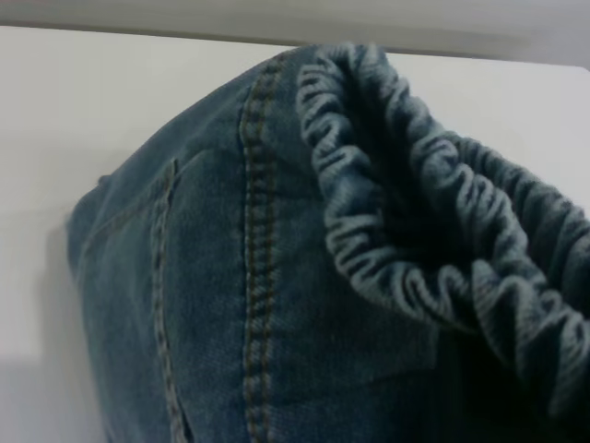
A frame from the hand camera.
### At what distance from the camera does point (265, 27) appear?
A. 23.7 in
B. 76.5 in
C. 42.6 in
A

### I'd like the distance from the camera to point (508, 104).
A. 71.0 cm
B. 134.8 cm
A

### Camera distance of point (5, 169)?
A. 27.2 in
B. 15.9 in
B

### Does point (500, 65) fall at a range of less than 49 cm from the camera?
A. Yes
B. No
B

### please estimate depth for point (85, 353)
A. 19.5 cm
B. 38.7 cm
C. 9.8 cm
B

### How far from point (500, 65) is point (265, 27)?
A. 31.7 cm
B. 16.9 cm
A

